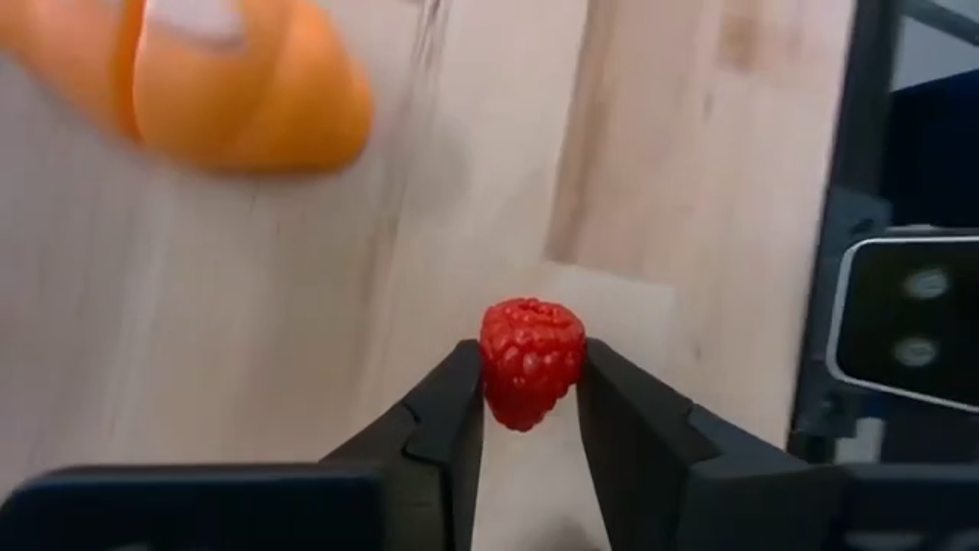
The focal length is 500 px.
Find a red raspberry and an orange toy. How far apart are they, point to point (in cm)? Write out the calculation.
Red raspberry: at (531, 335), depth ≈ 9.9 cm
Orange toy: at (222, 78), depth ≈ 8.7 cm
Difference in the image plane ≈ 7.2 cm
Depth difference = 9.9 - 8.7 = 1.2 cm
Straight-line distance = √(difference in the image plane² + depth difference²) = √(7.2² + 1.2²) = 7.3 cm
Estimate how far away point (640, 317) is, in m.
0.147
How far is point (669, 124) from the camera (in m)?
0.149
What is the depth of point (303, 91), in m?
0.094
